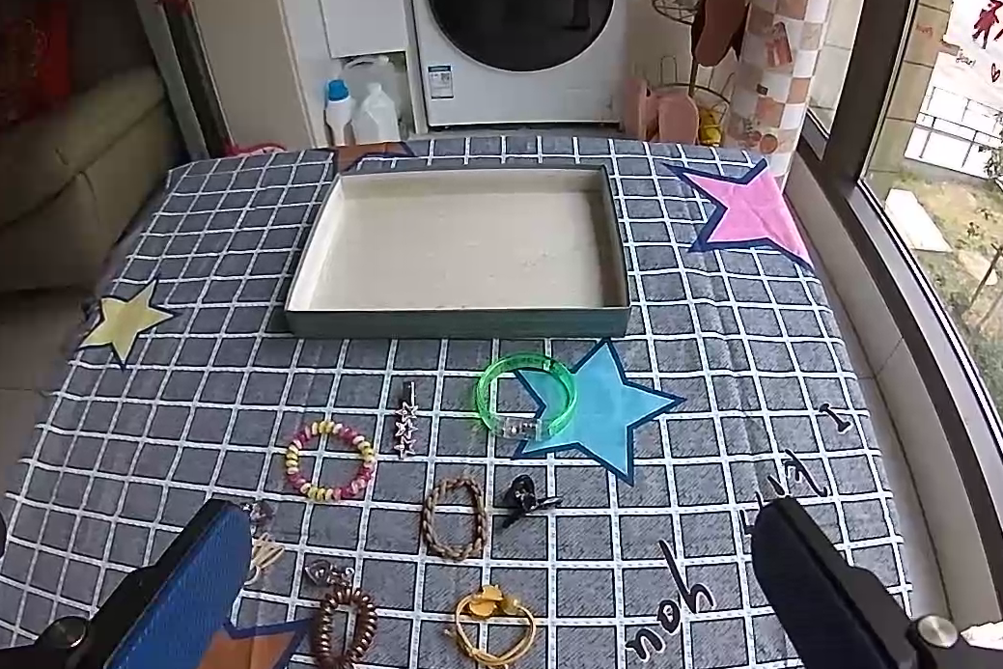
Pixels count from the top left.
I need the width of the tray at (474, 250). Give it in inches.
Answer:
12.1 inches.
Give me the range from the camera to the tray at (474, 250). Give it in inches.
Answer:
22.3 inches.
